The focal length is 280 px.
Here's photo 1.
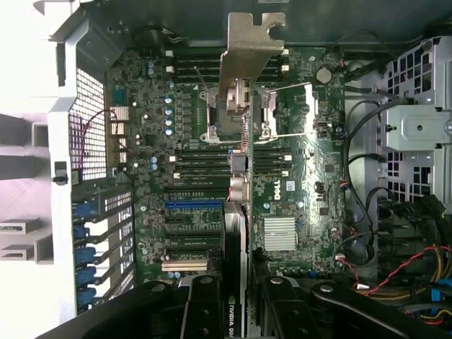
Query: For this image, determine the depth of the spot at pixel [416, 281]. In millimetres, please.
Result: 306
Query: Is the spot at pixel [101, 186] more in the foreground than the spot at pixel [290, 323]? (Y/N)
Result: N
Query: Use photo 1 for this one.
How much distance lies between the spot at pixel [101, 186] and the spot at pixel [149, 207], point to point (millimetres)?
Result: 83
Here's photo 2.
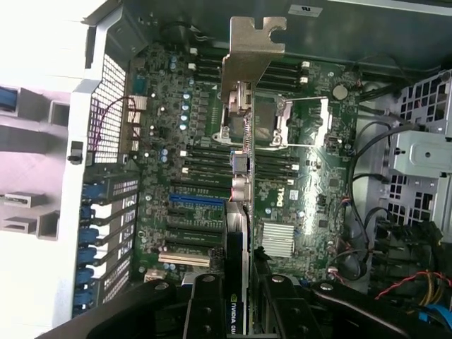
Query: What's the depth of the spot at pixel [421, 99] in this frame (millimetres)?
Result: 347
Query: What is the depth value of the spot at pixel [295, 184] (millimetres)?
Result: 382
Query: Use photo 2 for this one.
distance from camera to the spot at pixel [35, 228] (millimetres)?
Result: 382
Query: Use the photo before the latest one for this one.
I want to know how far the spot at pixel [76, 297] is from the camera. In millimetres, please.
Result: 232
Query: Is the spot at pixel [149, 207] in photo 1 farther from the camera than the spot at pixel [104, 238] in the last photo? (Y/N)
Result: Y
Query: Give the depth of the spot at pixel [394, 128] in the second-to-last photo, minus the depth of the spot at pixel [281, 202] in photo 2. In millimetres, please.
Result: -82
